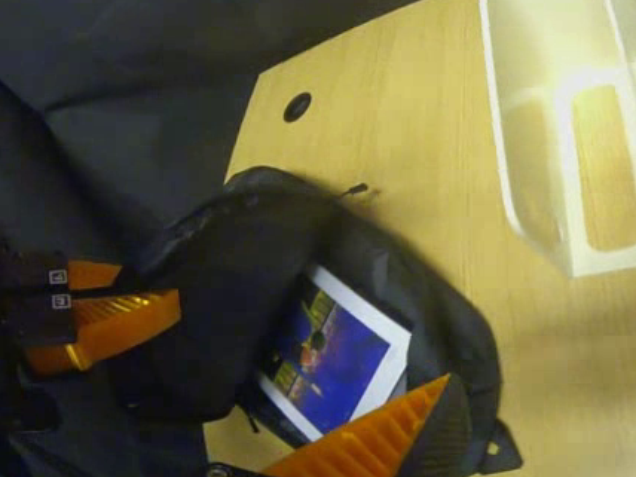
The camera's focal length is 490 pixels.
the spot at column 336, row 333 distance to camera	43.0 cm
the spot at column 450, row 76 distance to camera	50.5 cm
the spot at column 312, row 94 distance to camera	69.0 cm
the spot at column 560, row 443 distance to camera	29.3 cm
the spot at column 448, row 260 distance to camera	41.9 cm
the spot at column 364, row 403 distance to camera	38.9 cm
